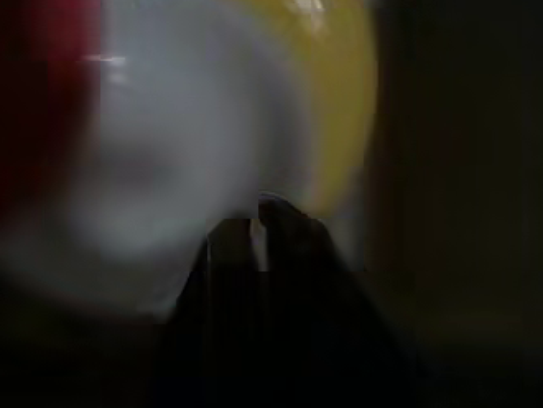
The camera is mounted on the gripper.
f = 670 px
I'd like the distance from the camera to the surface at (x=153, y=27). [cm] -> Somewhere near 29.1 cm.
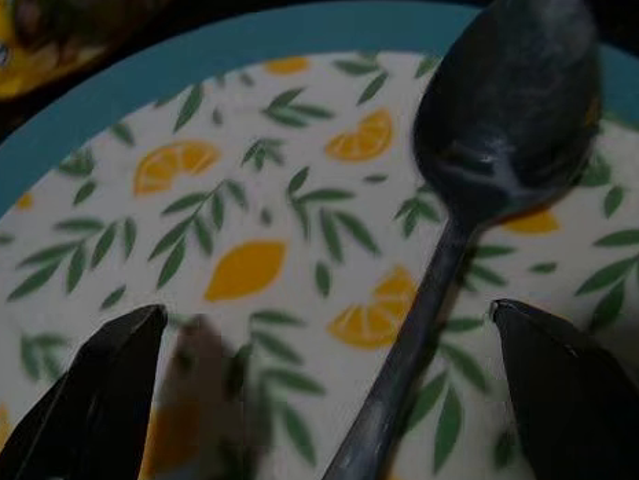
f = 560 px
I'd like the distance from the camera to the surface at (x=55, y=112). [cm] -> Somewhere near 15.9 cm.
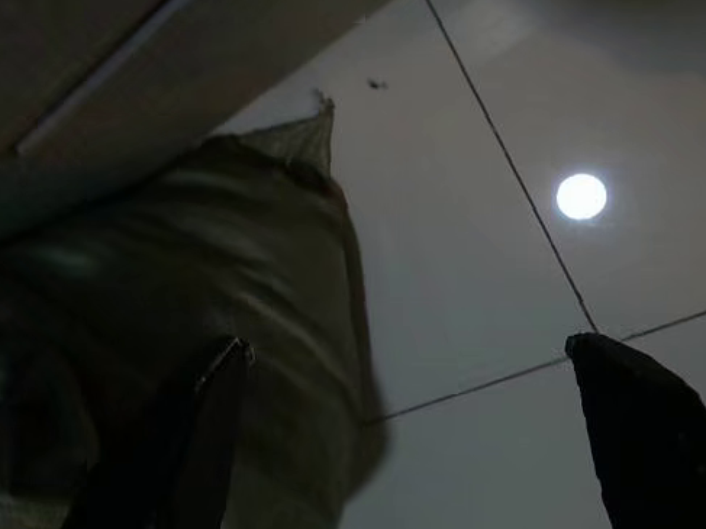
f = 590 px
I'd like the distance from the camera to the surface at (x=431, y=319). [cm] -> Somewhere near 68.3 cm.
